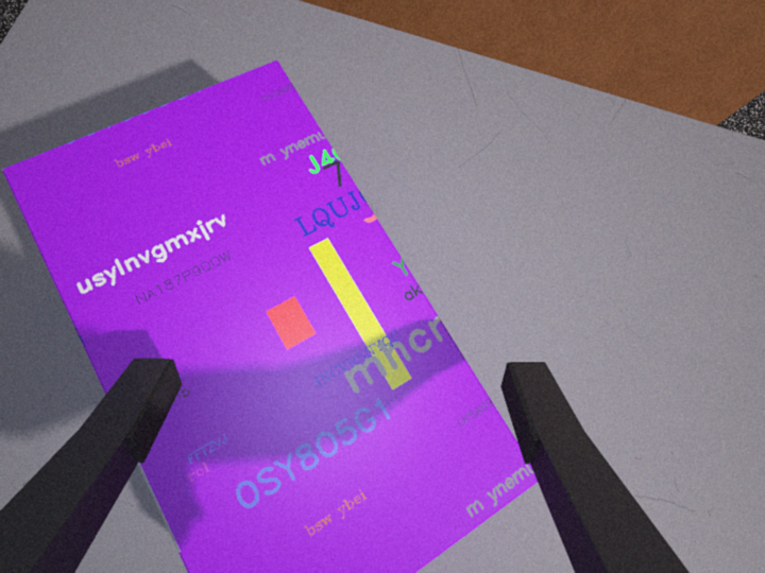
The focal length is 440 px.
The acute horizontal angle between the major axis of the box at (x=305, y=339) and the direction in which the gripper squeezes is 58 deg.
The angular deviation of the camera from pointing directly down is 16 deg.
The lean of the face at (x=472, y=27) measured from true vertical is 0 deg.
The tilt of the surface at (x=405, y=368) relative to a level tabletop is 0 deg.
